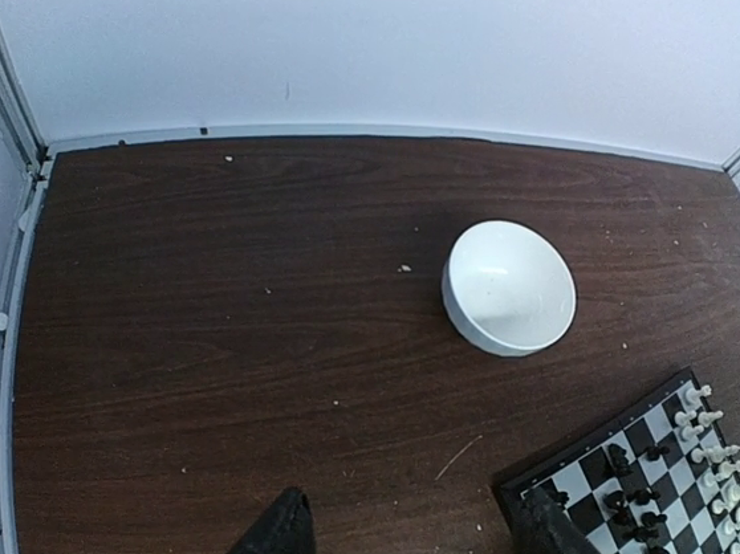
**Question:** Which is nearer to the camera, would you say: the small square black-and-white checkered board at pixel (578, 472) or the white bowl at pixel (508, 285)?
**Answer:** The small square black-and-white checkered board

**Question:** Not the length, the width: how wide is the white bowl at pixel (508, 285)? In centimetres, please.
**Answer:** 11.6 cm

